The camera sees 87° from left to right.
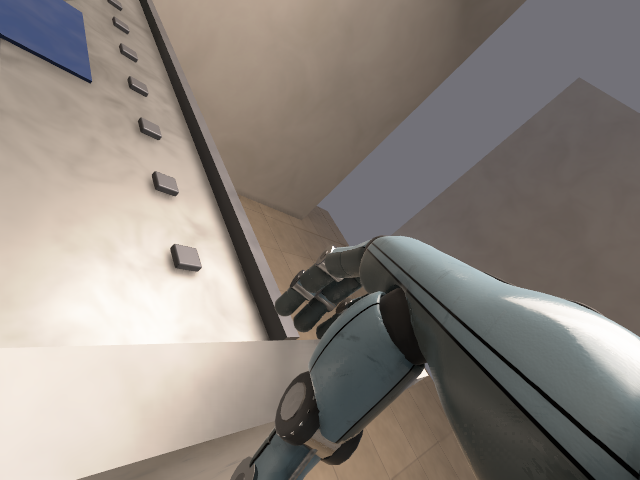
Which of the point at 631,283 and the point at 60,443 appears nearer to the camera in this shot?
the point at 60,443

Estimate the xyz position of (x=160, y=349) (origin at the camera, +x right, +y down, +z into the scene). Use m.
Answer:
(-0.064, 0.044, 0.135)

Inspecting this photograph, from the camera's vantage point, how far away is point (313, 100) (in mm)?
2369

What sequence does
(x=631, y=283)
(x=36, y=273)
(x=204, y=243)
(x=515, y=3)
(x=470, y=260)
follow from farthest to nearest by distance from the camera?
1. (x=470, y=260)
2. (x=631, y=283)
3. (x=515, y=3)
4. (x=204, y=243)
5. (x=36, y=273)

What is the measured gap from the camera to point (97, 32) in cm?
49.7

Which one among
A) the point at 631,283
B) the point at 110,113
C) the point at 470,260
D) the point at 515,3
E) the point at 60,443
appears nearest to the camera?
the point at 60,443

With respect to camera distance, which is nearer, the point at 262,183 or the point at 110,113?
the point at 110,113

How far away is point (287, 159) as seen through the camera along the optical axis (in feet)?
8.793

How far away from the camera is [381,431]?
2.012m

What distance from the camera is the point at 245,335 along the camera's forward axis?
301 mm

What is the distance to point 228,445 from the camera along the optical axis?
149 millimetres

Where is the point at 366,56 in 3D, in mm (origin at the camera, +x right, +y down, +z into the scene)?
(314, -1240, 2285)

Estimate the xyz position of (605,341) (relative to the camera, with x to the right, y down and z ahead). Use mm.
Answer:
(49, 17, 58)

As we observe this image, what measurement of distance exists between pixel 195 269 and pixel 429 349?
0.852ft

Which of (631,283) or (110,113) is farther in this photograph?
(631,283)

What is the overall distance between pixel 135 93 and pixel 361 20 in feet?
6.742

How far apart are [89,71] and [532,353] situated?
507mm

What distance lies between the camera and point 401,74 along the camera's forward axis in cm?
252.9

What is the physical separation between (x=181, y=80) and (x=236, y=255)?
1.191ft

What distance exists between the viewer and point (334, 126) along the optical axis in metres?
2.631

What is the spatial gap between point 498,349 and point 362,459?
6.615 feet

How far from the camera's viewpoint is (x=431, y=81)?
271.2cm

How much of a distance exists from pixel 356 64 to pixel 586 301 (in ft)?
10.241
